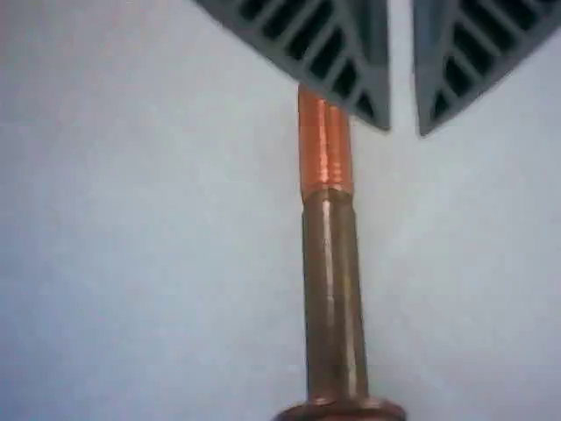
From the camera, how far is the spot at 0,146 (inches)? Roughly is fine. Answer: 7 inches
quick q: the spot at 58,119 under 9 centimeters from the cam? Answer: No
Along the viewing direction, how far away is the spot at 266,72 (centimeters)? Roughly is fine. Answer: 16 centimeters
